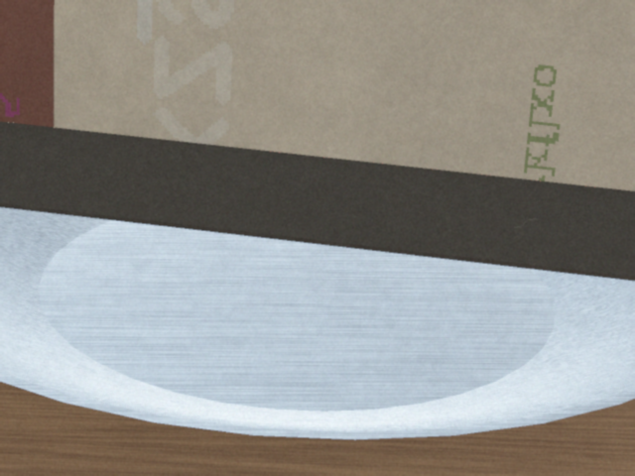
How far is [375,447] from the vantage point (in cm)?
43.2

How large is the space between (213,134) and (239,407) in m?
0.22

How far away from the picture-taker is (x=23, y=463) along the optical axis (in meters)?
0.42

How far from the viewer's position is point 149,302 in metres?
0.49

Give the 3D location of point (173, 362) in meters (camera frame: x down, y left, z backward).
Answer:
(0.030, 0.035, -0.458)

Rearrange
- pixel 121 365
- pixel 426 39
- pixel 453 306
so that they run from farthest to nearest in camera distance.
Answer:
1. pixel 453 306
2. pixel 121 365
3. pixel 426 39

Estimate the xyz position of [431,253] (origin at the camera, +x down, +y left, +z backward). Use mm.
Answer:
(2, -14, -228)

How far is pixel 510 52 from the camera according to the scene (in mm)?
216

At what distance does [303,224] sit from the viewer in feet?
0.75

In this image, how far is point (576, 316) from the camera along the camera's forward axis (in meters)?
0.49

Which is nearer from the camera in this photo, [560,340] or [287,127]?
[287,127]

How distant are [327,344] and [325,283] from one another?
38 millimetres

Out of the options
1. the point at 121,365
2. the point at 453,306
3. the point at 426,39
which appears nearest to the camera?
the point at 426,39

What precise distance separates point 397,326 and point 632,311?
0.06m

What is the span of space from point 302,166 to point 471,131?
0.02 m

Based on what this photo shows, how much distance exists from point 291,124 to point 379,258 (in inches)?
11.87

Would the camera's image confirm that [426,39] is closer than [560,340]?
Yes

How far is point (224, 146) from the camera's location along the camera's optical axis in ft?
0.74

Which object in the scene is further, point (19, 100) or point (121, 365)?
point (121, 365)

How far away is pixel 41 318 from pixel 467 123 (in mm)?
271

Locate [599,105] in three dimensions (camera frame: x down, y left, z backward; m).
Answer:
(-0.015, -0.033, -0.217)

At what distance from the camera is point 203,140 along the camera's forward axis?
0.23m

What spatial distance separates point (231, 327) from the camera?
1.567 ft
